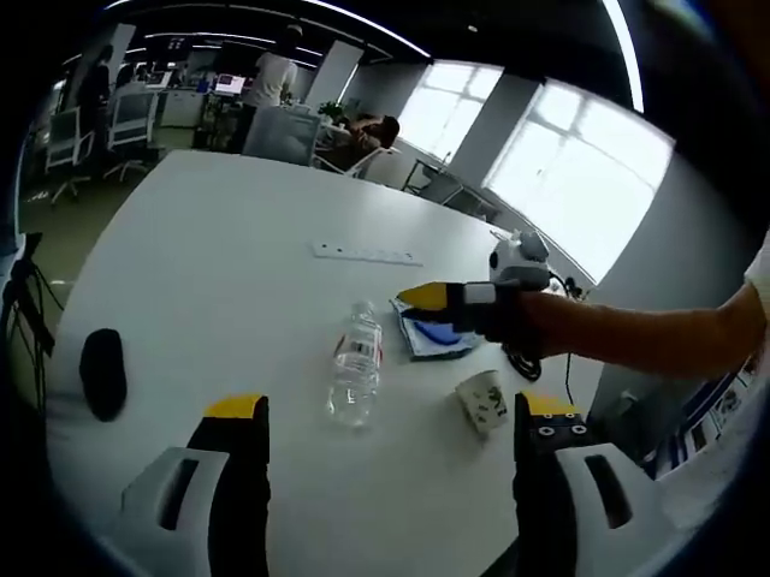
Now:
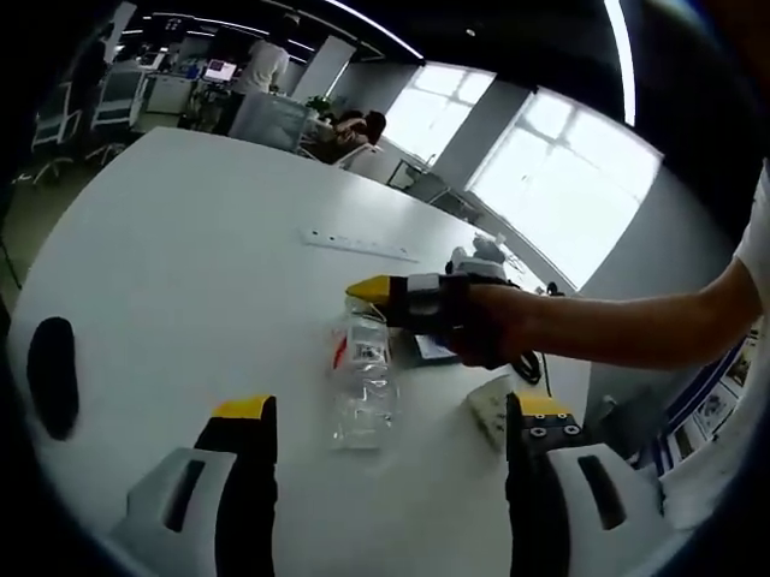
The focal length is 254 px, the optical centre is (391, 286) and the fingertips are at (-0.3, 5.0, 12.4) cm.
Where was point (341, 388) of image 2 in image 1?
[336, 384]
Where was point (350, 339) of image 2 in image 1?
[347, 341]
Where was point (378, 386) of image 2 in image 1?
[369, 381]
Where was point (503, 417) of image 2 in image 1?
[485, 410]
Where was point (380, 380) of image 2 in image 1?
[370, 375]
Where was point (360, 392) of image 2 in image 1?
[353, 387]
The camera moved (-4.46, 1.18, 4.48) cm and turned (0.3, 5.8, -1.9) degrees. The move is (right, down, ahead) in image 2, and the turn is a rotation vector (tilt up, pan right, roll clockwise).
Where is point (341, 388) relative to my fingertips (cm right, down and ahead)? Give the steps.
Match in image 1: (336, 384)
Lens distortion: small
With the camera's turn undone = (336, 384) rotated by (-0.3, -5.8, 1.9) degrees = (305, 386)
Shift in x = 305 - 341 = -36 px
Pixels from centre = 305 - 391 = -86 px
Depth = (focal length * move right - pixels from centre * move ahead) / shift = (254 * (-4.46) - (-86) * 4.48) / (-36) = (-1132.84 - (-385.28)) / (-36) = -747.56 / (-36) = 20.8 cm
Right of the camera: about -4.4 cm
Down from the camera: about 9.0 cm
Offset = (right, down, depth) - fingertips = (-4.4, 9.0, 20.8) - (-0.3, 5.0, 12.4) = (-4.1, 4.0, 8.4) cm
Between the fingers? no
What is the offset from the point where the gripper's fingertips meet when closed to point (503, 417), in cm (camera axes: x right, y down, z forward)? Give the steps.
Match in image 1: (485, 410)
Lens distortion: too large to triangulate
Depth by eye: about 26.0 cm
Right of the camera: about 13.7 cm
Down from the camera: about 16.1 cm
Offset = (right, down, depth) - fingertips = (13.7, 16.1, 26.0) - (-0.3, 5.0, 12.4) = (14.0, 11.1, 13.6) cm
Between the fingers? no
